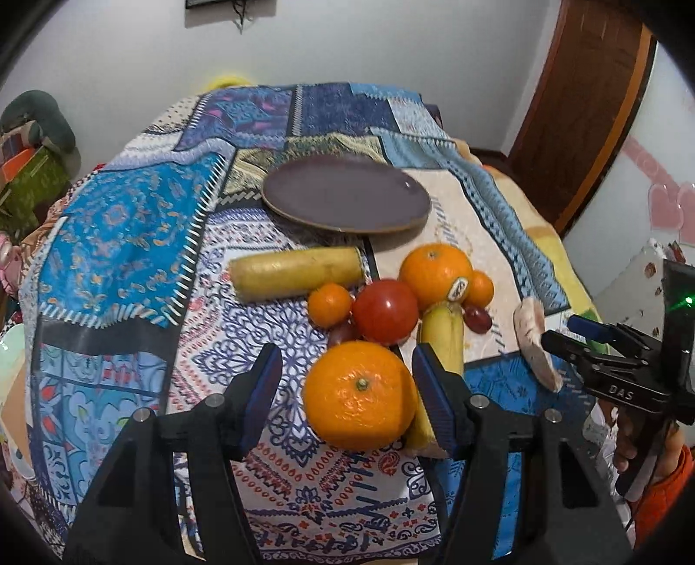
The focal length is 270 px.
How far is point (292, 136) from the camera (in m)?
0.41
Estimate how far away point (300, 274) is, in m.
0.20
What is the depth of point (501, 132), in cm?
172.1
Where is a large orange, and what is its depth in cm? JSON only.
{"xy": [360, 393], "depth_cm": 13.0}
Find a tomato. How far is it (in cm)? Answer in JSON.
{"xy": [385, 308], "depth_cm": 18.2}
